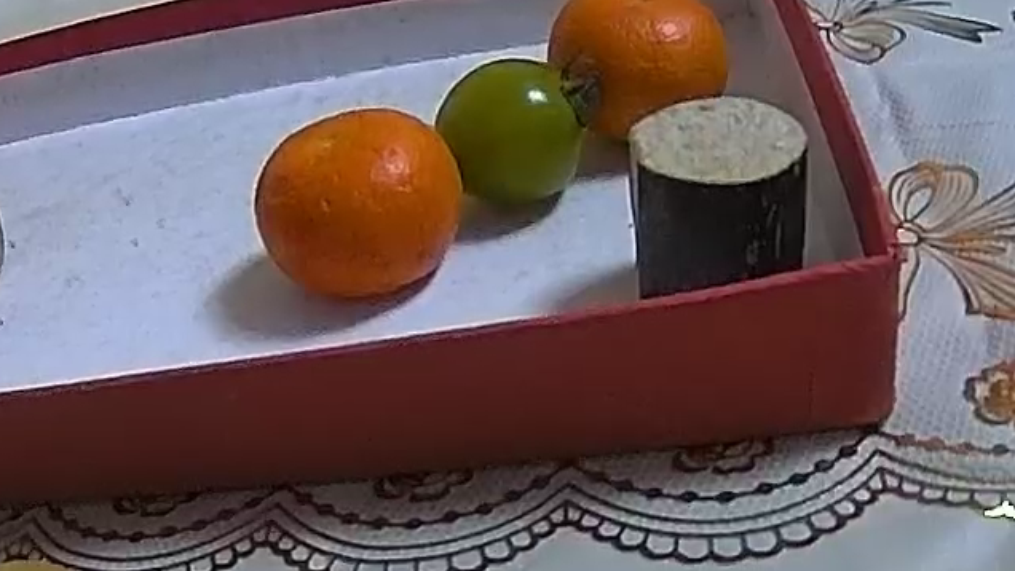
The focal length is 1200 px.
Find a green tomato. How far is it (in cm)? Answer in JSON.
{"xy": [511, 131], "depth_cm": 25.8}
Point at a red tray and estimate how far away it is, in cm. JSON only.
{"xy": [85, 346], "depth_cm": 26.8}
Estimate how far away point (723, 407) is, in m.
0.197
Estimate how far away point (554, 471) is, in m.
0.207
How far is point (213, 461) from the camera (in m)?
0.207
